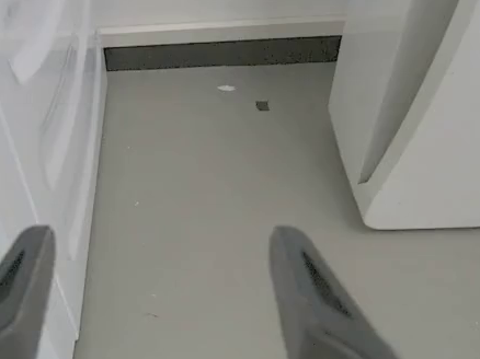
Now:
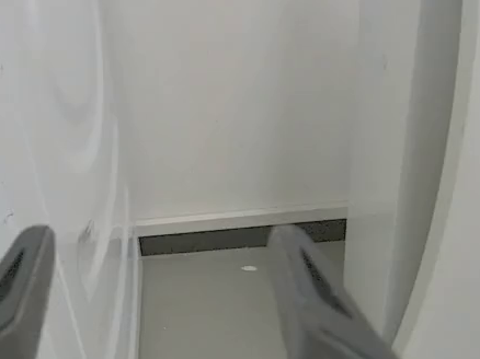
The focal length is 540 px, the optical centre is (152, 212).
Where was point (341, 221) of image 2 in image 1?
[335, 38]
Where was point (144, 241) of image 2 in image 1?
[108, 53]
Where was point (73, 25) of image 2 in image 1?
out of view
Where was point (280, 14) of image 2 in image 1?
out of view
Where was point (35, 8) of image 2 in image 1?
out of view
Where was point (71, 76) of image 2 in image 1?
out of view
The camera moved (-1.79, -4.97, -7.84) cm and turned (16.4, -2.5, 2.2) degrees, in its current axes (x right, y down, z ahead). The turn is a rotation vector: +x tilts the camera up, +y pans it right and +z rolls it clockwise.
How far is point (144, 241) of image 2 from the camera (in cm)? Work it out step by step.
Same point in image 1: (108, 53)
Lens distortion: small
Without the rotation = (108, 53) rotated by (-16.4, 2.5, -2.2) degrees = (130, 213)
Shift in y = 213 - 241 = -28 px
Pixels from centre = 213 - 212 = 1 px
Depth = (focal length * move down - pixels from centre * move ahead) / shift = (540 * (-4.97) - 1 * (-7.84)) / (-28) = (-2683.8 - (-7.84)) / (-28) = -2675.96 / (-28) = 95.6 cm
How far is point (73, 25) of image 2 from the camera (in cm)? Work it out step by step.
Same point in image 1: out of view, so can't triangulate
Depth by eye ~ 50.4 cm
